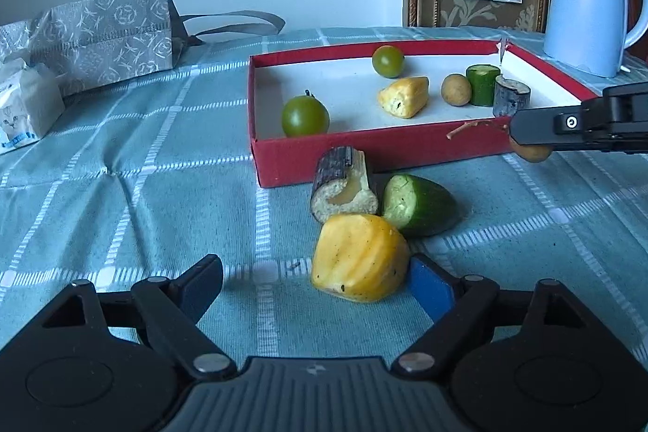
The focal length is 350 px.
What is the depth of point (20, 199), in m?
0.218
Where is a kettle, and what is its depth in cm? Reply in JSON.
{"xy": [587, 34], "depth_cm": 38.9}
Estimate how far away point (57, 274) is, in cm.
15.8
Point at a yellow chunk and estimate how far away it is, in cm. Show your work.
Location: (361, 256)
Opposite edges: (351, 300), (372, 214)
Apparent size = sqrt((372 - 351)^2 + (300 - 214)^2) = 89 px
Actual size ≈ 3.9 cm
Distance = focal length * actual size / apparent size = 350 * 3.9 / 89 = 15.3 cm
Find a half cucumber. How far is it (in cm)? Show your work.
Location: (418, 207)
Opposite edges: (421, 177), (421, 237)
Apparent size = 237 - 177 = 60 px
Actual size ≈ 3.0 cm
Distance = focal length * actual size / apparent size = 350 * 3.0 / 60 = 17.5 cm
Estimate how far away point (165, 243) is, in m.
0.183
